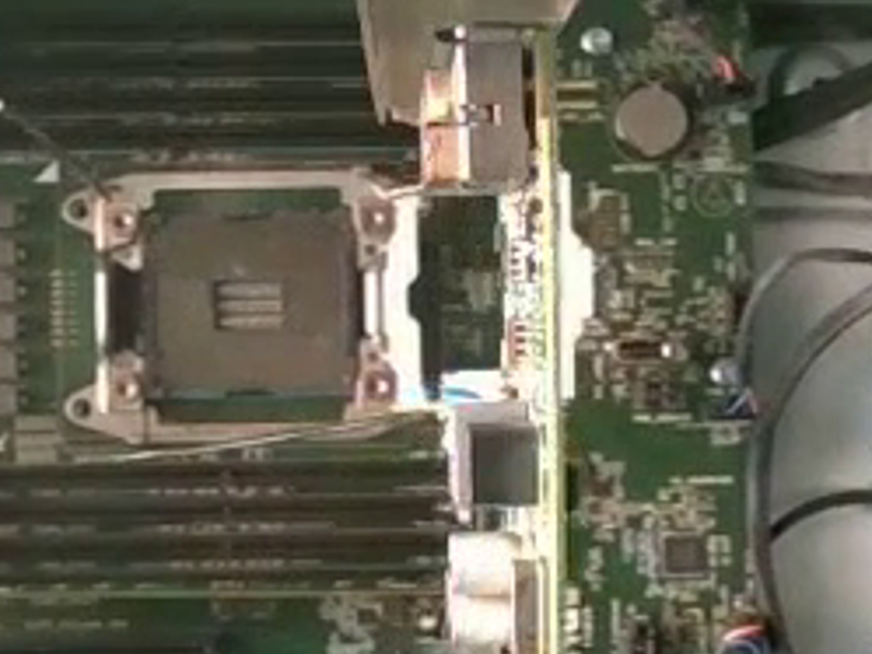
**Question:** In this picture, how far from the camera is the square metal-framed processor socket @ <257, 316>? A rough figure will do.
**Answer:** 0.39 meters

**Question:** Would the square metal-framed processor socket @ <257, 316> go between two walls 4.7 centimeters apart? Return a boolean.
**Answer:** false

